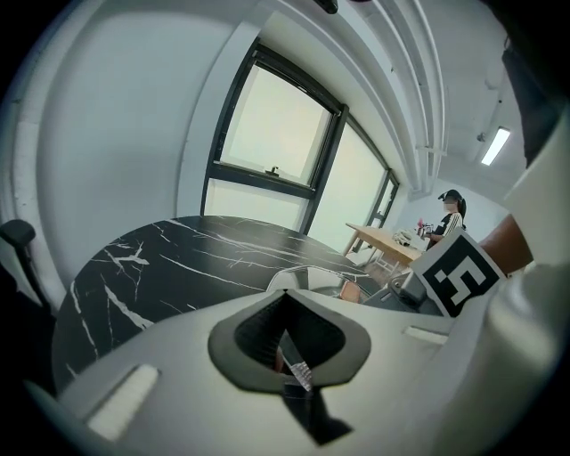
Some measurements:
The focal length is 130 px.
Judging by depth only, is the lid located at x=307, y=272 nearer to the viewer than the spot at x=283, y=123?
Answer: yes
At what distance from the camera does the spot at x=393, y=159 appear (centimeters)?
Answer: 160
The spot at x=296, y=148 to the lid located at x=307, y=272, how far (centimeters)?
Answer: 98
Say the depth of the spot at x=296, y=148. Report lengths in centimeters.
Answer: 99
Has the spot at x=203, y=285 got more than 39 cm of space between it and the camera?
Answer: no
